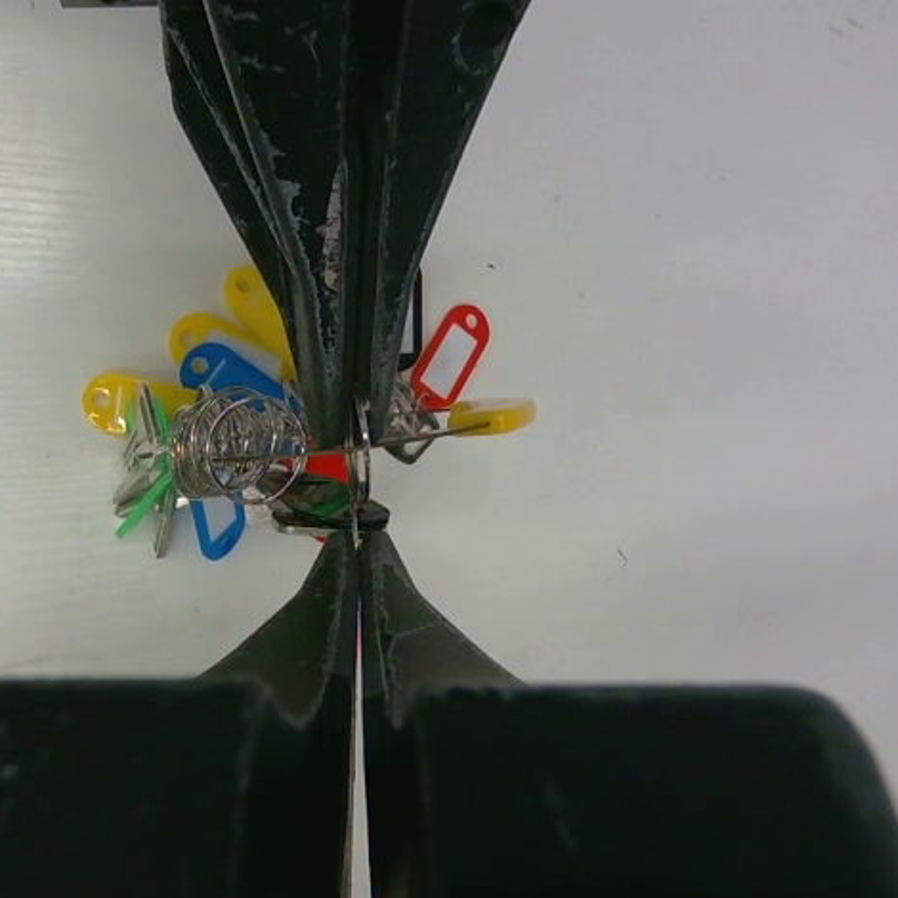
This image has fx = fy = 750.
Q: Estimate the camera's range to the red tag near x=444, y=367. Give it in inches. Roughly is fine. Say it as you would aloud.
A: twelve inches
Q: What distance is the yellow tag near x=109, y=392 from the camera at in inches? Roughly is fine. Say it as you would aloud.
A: ten inches
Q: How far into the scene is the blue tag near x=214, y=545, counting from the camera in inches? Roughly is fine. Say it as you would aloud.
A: eleven inches
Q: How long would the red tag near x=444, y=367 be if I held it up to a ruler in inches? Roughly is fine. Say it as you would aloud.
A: two inches
